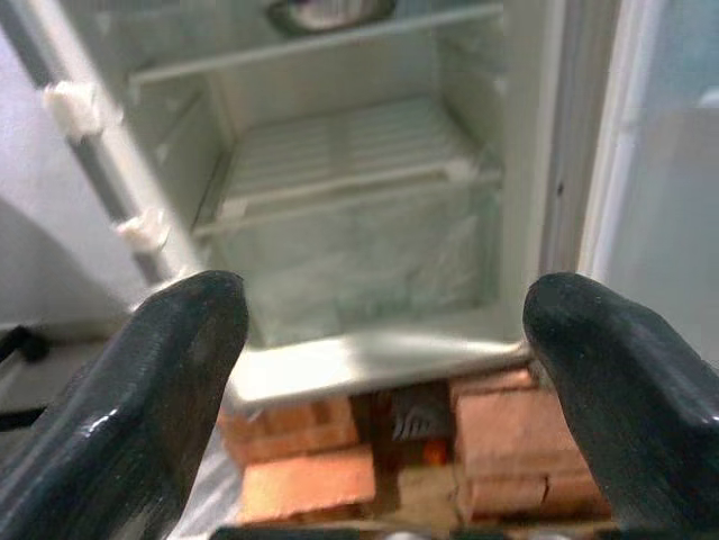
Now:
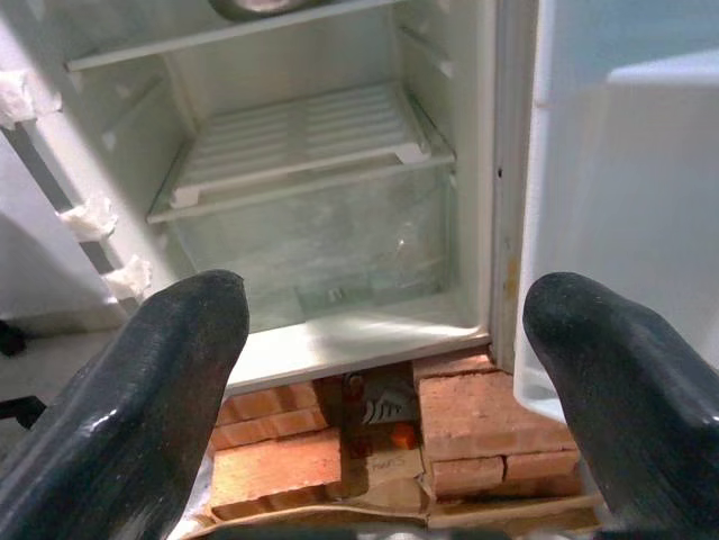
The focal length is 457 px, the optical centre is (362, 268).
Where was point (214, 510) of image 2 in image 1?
[246, 523]
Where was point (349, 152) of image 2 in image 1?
[397, 167]
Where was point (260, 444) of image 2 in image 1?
[291, 459]
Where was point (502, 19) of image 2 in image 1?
[571, 39]
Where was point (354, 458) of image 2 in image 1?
[385, 474]
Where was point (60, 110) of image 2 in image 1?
[122, 123]
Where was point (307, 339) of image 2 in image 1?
[343, 352]
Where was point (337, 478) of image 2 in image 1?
[370, 494]
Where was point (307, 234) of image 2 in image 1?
[349, 248]
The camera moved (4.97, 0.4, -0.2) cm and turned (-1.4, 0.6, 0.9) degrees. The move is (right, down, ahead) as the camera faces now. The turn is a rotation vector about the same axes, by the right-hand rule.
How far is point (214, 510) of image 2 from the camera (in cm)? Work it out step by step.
Same point in image 1: (246, 523)
Lens distortion: small
Without the rotation = (246, 523) rotated by (1.4, -0.6, -0.9) degrees = (246, 511)
Shift in x = 246 − 214 = 32 px
Pixels from centre = 246 − 362 = -116 px
Depth = (focal length × move right − pixels from centre × move ahead) / shift = (457 × 4.97 − (-116) × (-0.2)) / 32 = (2271.29 − 23.2) / 32 = 2248.09 / 32 = 70.3 cm
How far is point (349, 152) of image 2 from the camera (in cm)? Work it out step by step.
Same point in image 1: (397, 167)
Lens distortion: small
Without the rotation = (397, 167) rotated by (1.4, -0.6, -0.9) degrees = (391, 155)
Shift in x = 391 − 349 = 42 px
Pixels from centre = 391 − 362 = 29 px
Depth = (focal length × move right − pixels from centre × move ahead) / shift = (457 × 4.97 − 29 × (-0.2)) / 42 = (2271.29 − (-5.8)) / 42 = 2277.09 / 42 = 54.2 cm
